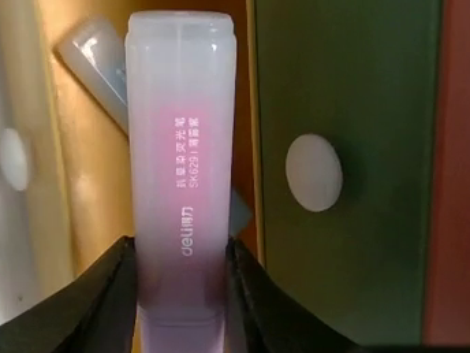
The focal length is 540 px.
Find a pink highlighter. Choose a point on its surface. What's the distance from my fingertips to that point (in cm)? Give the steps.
Where the fingertips would meet: pixel (181, 251), depth ≈ 14.9 cm
Pink highlighter: pixel (181, 52), depth ≈ 11.3 cm
Ahead = object depth − fingertip depth = 11.3 − 14.9 = -3.6 cm
Right of the fingertips ≈ 0.1 cm
Down from the fingertips ≈ -4.6 cm
Total distance = √(ahead² + right² + down²) = √((-3.6)² + 0.1² + (-4.6)²) = 5.8 cm
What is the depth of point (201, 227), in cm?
13.0
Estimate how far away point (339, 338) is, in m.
0.080
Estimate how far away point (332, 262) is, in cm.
15.3
